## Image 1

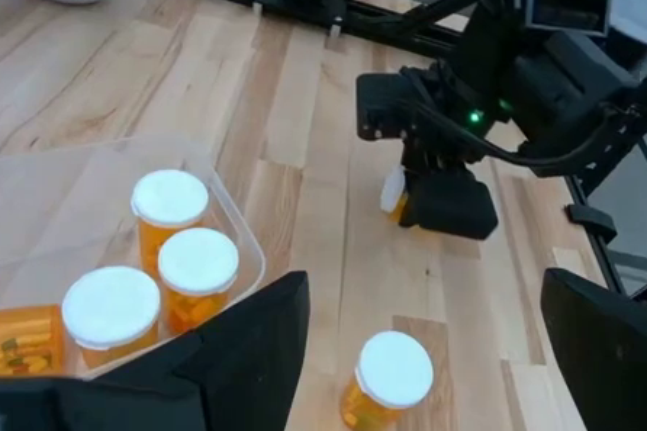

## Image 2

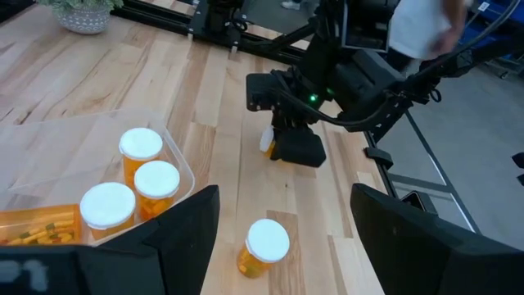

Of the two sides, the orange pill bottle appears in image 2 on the left.
